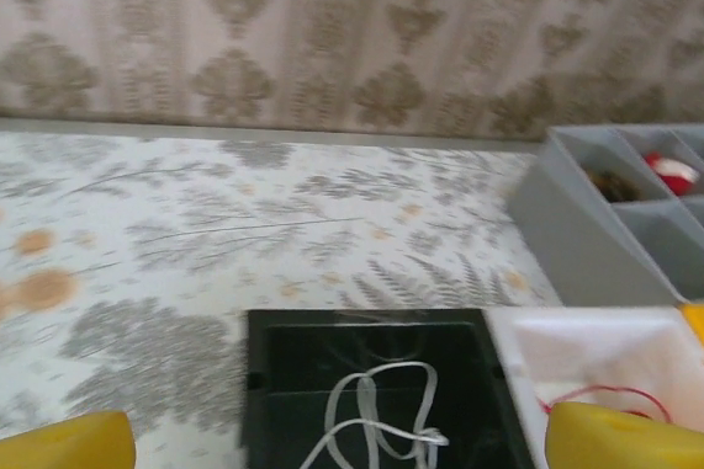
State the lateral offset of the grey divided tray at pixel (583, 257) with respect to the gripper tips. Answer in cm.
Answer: 17.5 cm right.
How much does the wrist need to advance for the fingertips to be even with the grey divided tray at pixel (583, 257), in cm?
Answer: About 22.9 cm.
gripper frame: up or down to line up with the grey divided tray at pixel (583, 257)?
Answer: Down.
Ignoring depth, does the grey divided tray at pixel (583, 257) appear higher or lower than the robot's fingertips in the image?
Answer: Higher.
